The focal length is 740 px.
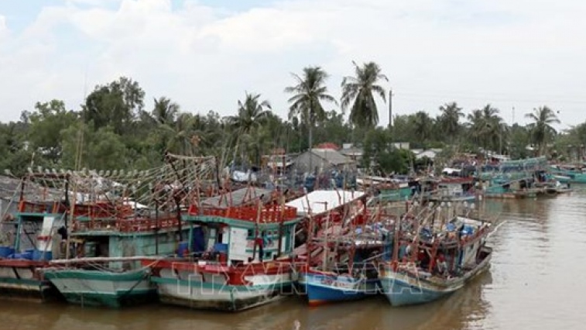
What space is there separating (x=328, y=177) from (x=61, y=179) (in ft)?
76.5

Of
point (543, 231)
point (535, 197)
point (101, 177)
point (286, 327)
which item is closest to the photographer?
point (286, 327)

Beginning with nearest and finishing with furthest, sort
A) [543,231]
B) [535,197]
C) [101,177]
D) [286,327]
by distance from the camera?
1. [286,327]
2. [101,177]
3. [543,231]
4. [535,197]

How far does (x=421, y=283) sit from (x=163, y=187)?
981cm

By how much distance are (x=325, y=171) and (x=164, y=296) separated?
28.2 m

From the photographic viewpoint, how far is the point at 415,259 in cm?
2285

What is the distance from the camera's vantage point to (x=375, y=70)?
2268 inches

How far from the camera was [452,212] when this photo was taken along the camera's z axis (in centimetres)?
3058

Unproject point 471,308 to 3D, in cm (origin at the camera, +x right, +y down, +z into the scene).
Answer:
(554, 447, 2293)

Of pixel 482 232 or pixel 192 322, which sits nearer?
pixel 192 322

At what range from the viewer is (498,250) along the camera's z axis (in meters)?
32.4

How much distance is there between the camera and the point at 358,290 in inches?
885

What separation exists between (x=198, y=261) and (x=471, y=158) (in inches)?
2058

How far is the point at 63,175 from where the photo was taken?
77.6 feet

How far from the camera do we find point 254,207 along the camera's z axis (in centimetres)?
2298

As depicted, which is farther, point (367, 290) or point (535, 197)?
point (535, 197)

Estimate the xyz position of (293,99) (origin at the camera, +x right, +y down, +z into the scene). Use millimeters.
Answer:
(59, -4924, 55311)

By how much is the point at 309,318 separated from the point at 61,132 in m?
23.4

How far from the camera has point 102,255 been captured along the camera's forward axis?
2351cm

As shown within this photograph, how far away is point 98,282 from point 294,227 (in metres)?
6.56

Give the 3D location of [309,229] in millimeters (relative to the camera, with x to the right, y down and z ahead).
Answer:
(518, 2059, 23466)

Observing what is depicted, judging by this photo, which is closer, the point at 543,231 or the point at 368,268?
the point at 368,268

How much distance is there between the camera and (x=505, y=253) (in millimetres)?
31714
